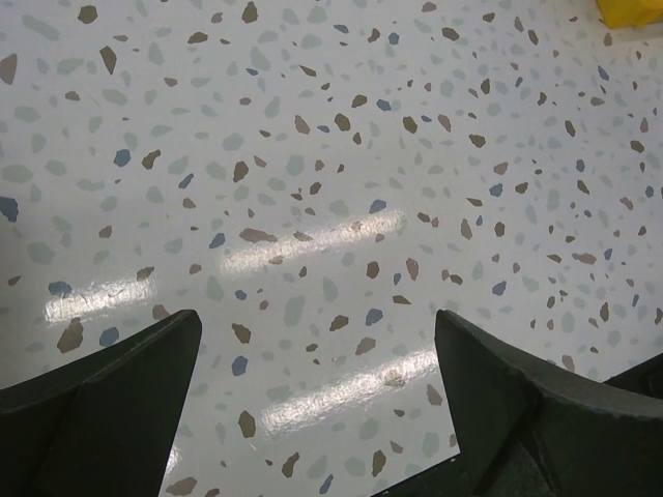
Who's farther from the camera here, point (95, 213) or point (293, 21)?
a: point (293, 21)
b: point (95, 213)
=> a
How far is point (61, 119) from me, looking through this camera?
a: 215 mm
b: 324 mm
=> b
How far from the camera would you say point (279, 244) is?
a: 711 mm
b: 498 mm
c: 350 mm
=> c
Give an estimate of the distance between point (61, 119) and point (207, 223).
a: 79 mm
b: 260 mm
c: 143 mm
=> c
Checking: how far is point (207, 223) from my camera right now?
a: 174 mm
b: 90 mm
c: 46 mm
d: 338 mm
=> d
